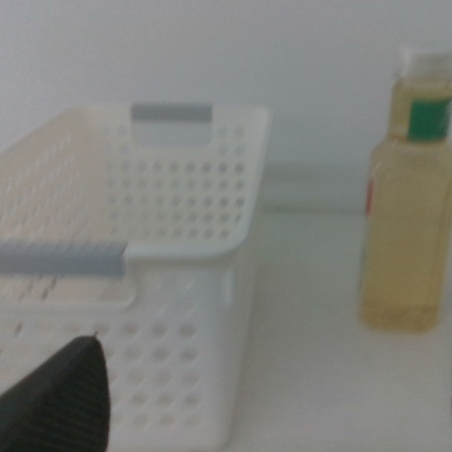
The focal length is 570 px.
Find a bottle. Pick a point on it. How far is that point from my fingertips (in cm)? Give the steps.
Where the fingertips would meet: pixel (280, 374), depth: about 11.9 cm
Bottle: pixel (414, 170), depth: about 38.2 cm
Ahead = object depth - fingertip depth = 38.2 - 11.9 = 26.3 cm
Right of the fingertips: about 9.9 cm
Down from the fingertips: about -6.9 cm
Distance = sqrt(ahead^2 + right^2 + down^2) = sqrt(26.3^2 + 9.9^2 + (-6.9)^2) = 28.9 cm
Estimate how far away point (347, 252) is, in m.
0.558
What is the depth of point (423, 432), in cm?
35.5
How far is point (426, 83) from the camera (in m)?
0.367
